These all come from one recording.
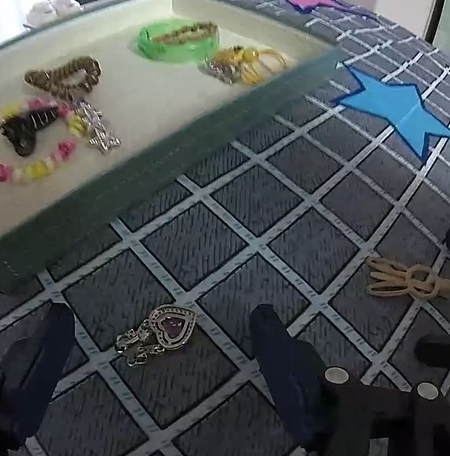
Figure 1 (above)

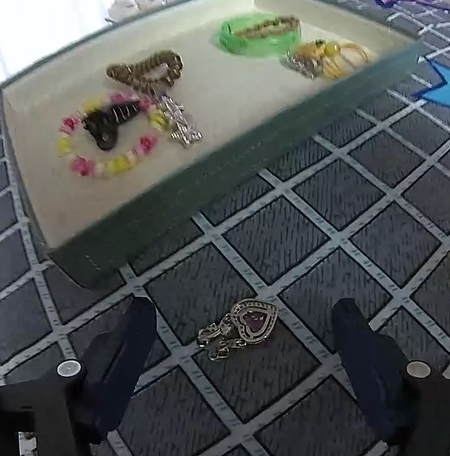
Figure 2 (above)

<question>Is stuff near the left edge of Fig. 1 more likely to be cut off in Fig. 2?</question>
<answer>no</answer>
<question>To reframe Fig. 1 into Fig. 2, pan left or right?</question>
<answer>left</answer>
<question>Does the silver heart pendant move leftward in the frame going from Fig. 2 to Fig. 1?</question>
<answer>yes</answer>
